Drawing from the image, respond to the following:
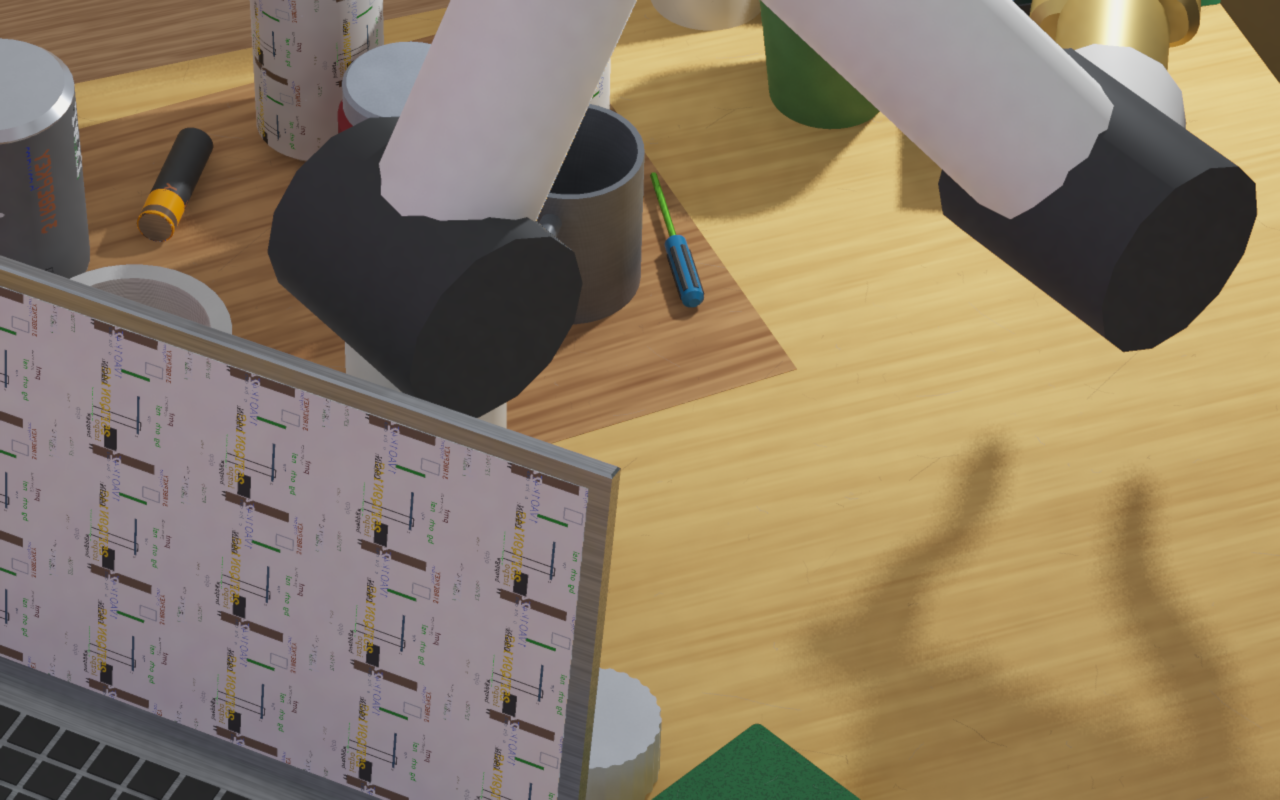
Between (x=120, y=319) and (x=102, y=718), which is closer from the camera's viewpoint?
(x=120, y=319)

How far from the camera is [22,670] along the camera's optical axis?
1709 millimetres

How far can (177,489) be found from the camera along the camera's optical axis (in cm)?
161.7

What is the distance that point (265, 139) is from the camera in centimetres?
197.6

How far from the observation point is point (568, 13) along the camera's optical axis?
1.56 meters

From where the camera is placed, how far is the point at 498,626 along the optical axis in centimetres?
158.2

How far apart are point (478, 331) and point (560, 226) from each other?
0.25 meters

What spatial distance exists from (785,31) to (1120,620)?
1.196ft

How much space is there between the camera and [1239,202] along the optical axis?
1621 millimetres

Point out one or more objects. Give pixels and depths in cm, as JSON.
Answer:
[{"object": "battery", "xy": [175, 184], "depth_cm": 193.5}]

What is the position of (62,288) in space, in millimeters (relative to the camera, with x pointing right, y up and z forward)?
(-226, 44, 1589)

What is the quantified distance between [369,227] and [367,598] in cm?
14.6

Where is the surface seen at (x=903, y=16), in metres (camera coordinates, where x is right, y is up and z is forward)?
(0.102, 0.148, 1.571)

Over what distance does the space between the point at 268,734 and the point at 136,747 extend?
0.198ft

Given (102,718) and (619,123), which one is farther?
(619,123)

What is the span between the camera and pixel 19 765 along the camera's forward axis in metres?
1.68

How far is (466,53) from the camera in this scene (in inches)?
62.13

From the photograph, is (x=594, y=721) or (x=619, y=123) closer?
(x=594, y=721)
